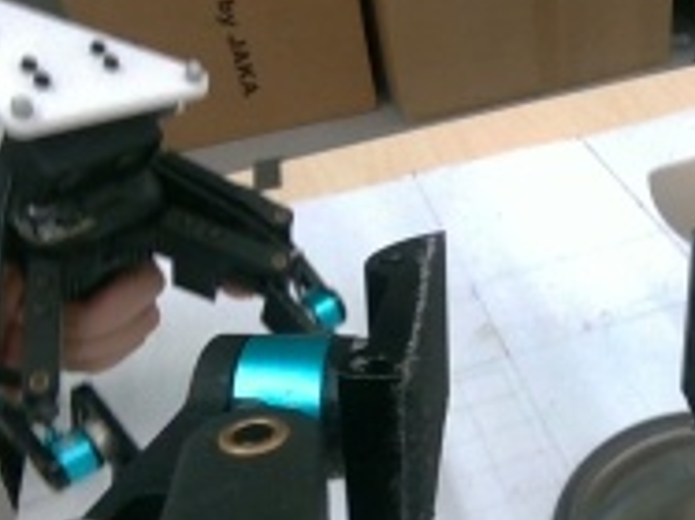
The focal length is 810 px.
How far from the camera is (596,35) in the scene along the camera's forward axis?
200.4cm

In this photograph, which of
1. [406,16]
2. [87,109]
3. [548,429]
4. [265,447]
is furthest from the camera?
[406,16]

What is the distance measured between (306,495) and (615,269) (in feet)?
1.402

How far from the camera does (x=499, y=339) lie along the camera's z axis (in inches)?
16.94

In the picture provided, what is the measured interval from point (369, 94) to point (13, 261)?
5.999ft

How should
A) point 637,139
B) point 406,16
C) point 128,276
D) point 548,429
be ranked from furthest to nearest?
point 406,16
point 637,139
point 548,429
point 128,276

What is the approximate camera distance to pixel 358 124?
2033mm

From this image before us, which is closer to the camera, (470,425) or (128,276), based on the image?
(128,276)

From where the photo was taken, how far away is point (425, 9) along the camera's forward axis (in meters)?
1.869

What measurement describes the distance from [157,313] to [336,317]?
0.286 feet

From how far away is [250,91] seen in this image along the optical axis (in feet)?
6.568

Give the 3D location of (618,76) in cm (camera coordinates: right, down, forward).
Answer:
(72.6, -49.5, 208.1)

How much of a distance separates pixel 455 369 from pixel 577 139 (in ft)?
0.807

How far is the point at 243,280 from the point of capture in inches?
12.22

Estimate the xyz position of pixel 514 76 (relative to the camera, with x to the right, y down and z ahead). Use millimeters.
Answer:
(425, -466, 2010)

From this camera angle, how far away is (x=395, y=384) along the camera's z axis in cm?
7.5

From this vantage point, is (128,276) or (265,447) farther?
(128,276)

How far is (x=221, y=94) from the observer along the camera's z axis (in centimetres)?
199.6

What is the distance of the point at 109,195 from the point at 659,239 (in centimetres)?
32.4

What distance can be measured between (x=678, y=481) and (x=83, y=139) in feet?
0.884

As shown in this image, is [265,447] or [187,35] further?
[187,35]

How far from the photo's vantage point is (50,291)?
0.284 metres

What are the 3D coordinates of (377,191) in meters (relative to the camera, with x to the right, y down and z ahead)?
(0.023, -0.048, 0.571)
